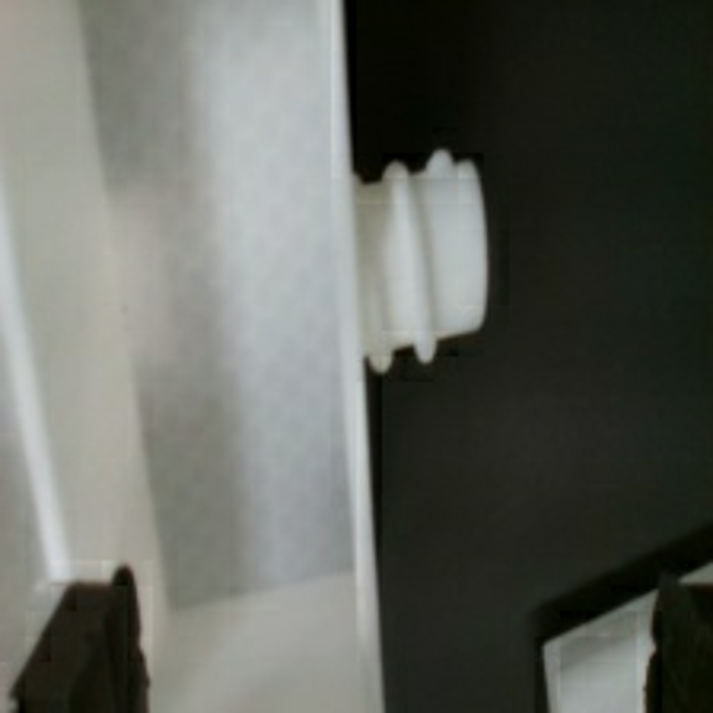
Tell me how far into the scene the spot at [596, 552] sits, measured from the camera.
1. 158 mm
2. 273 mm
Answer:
1.
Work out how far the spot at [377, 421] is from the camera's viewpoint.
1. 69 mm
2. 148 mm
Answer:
2.
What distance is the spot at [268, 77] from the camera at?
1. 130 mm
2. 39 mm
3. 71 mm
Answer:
1.
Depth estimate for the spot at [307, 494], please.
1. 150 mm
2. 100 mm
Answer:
1.
